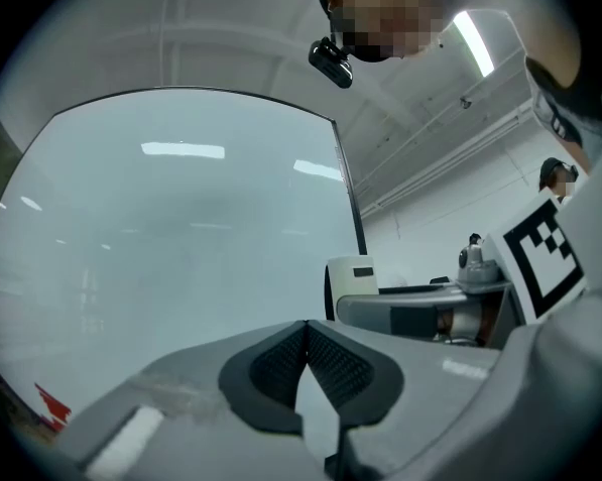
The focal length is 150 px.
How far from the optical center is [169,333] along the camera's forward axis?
6.60 inches

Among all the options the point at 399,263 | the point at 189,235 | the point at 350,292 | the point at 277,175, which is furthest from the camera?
the point at 399,263

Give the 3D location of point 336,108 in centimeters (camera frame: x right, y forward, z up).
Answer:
(57.6, 196.5, 212.2)

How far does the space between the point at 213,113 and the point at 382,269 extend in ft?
12.256

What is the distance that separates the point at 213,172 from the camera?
0.845ft

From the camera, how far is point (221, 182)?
10.21 inches

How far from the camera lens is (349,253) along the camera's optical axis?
12.58 inches

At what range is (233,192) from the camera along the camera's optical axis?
0.264 meters

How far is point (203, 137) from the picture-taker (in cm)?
26.8

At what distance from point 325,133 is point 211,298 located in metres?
0.527

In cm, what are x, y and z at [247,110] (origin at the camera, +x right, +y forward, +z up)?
(-14.8, 33.8, 36.7)

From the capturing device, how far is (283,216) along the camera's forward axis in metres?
0.290

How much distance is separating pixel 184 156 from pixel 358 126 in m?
3.000

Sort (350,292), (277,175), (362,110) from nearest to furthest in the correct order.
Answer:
1. (350,292)
2. (277,175)
3. (362,110)

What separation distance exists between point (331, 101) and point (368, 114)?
26.70 inches

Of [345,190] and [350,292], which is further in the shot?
[345,190]

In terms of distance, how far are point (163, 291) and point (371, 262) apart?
11.81 inches

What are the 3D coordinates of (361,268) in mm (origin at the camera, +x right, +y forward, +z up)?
(67, 161, -31)

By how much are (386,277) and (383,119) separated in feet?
10.342

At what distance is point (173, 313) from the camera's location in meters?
0.180

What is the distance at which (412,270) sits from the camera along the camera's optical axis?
8.449 ft

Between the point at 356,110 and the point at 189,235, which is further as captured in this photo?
the point at 356,110

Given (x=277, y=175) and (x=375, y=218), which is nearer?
(x=277, y=175)
